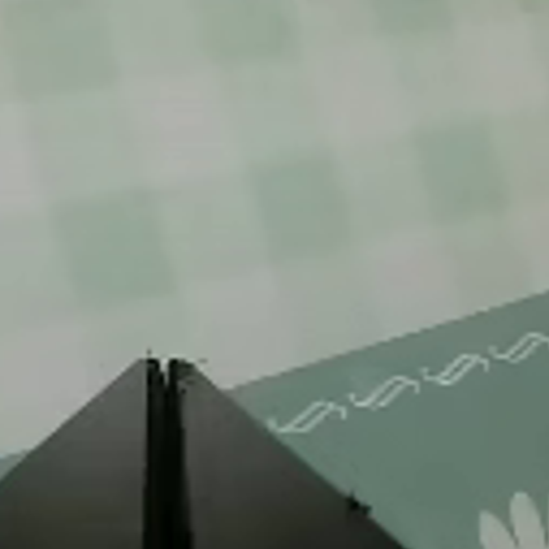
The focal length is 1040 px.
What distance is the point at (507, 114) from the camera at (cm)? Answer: 46.8 centimetres
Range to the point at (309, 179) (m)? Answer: 0.416 metres
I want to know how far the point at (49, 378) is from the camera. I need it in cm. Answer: 35.4 centimetres
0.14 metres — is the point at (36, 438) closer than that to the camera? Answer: No
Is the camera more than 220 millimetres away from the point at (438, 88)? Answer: Yes
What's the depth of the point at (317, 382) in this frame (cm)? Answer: 40.2 centimetres
